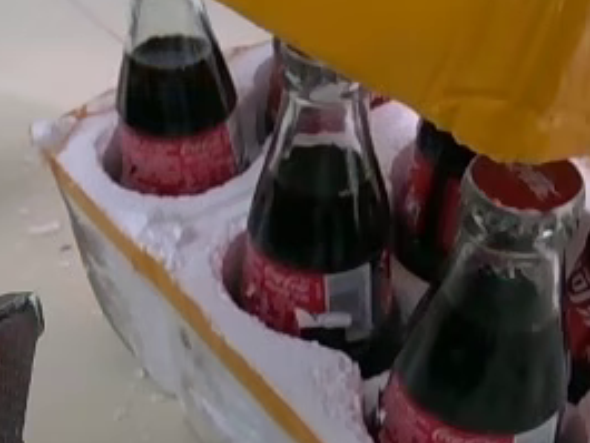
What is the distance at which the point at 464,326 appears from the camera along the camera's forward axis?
0.22 meters

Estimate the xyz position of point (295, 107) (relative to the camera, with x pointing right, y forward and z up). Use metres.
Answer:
(0.000, 0.262, 0.033)

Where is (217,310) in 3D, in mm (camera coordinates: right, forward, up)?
(-26, 289, -30)

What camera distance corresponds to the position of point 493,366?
0.733ft

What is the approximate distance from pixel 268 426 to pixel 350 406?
3.4 centimetres

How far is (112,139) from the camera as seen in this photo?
364 millimetres

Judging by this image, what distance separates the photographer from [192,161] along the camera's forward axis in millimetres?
336

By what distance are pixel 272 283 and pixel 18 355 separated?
0.631 ft

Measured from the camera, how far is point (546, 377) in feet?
0.75

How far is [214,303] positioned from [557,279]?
11.5 centimetres

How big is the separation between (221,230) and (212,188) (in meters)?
0.03

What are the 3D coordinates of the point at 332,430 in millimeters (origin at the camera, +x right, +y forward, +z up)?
(11, 252, -60)

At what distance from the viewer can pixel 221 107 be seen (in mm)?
339

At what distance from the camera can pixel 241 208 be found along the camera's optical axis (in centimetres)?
33.2

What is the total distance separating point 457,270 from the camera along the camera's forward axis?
0.22m

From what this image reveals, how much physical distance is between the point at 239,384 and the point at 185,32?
13.0 centimetres

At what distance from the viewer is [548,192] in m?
0.21
